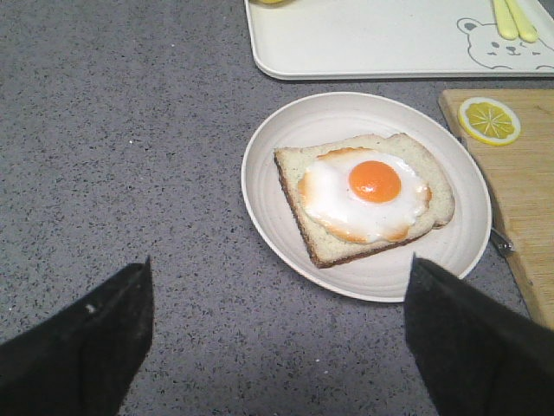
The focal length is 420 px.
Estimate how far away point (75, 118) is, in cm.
37.6
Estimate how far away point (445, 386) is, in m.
0.09
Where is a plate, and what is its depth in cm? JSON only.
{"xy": [325, 117], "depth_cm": 39.5}
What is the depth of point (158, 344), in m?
0.28
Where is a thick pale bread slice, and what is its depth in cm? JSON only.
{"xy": [327, 250], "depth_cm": 31.0}
